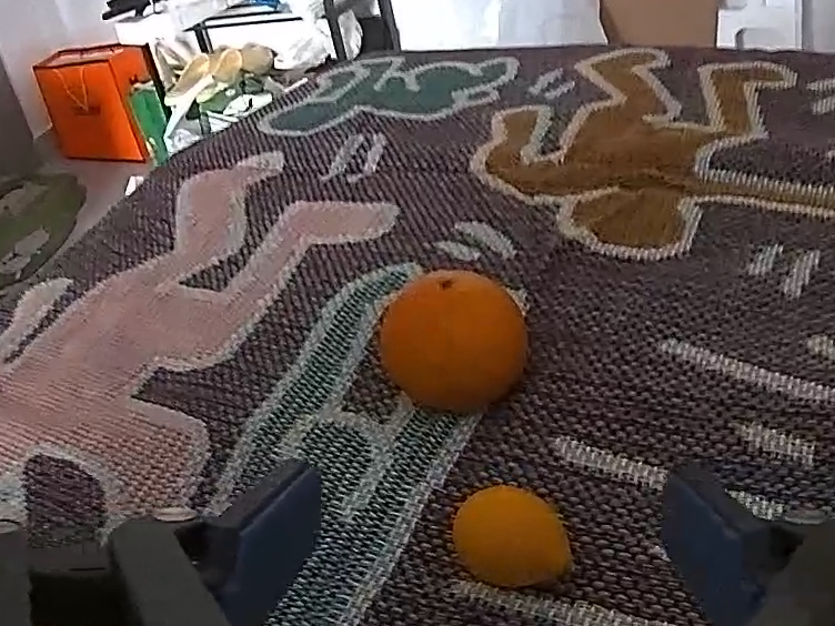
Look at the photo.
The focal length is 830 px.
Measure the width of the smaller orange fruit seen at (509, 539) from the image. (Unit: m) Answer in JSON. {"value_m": 0.025}
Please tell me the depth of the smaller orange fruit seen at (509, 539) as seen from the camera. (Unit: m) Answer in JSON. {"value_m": 0.178}
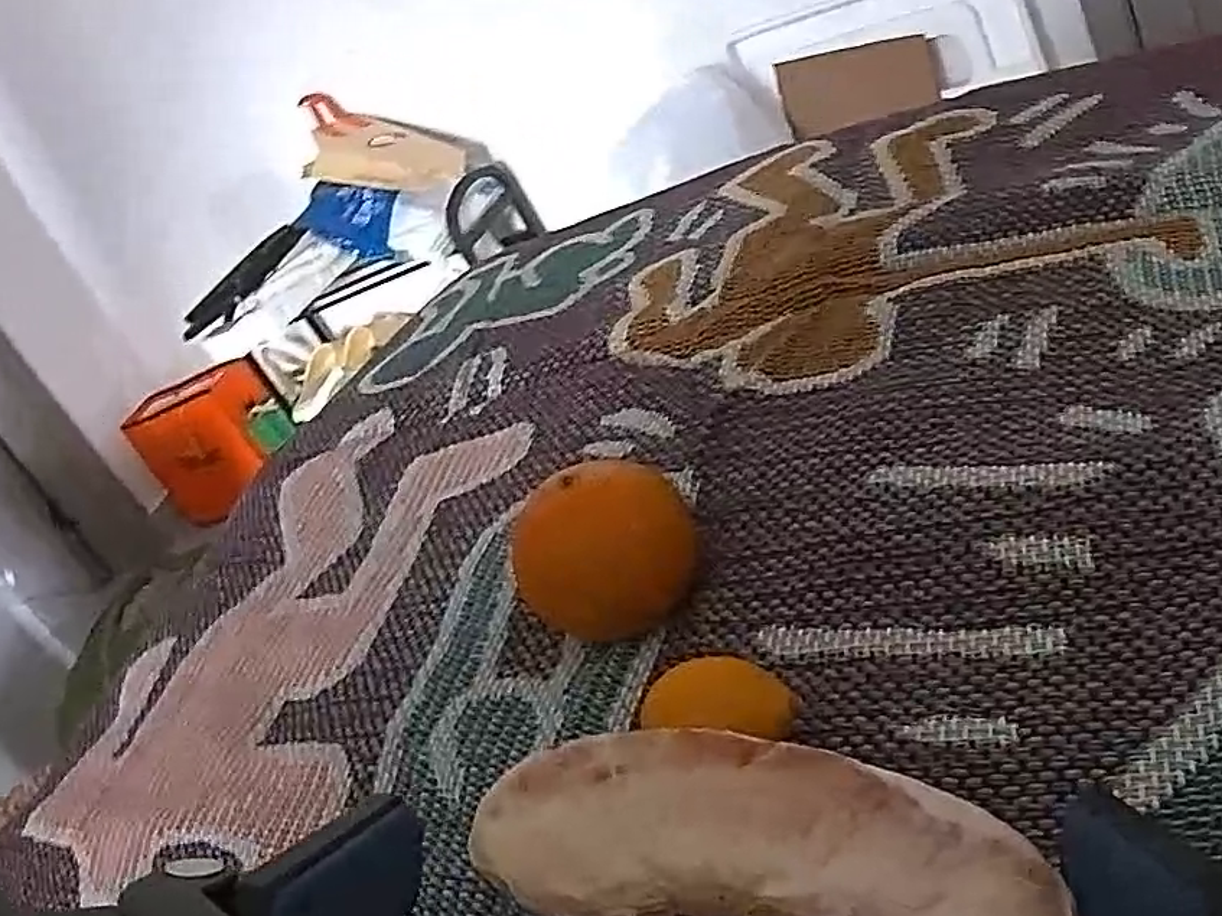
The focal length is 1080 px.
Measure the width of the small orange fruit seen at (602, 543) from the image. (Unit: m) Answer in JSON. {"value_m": 0.041}
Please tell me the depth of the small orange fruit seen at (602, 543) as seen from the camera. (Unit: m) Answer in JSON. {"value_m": 0.224}
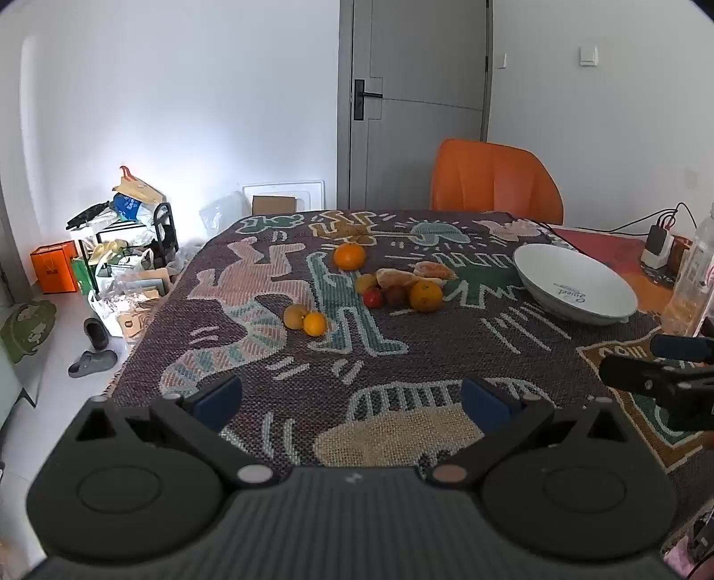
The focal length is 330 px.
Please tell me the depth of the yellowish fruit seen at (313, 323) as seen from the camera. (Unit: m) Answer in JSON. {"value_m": 0.329}
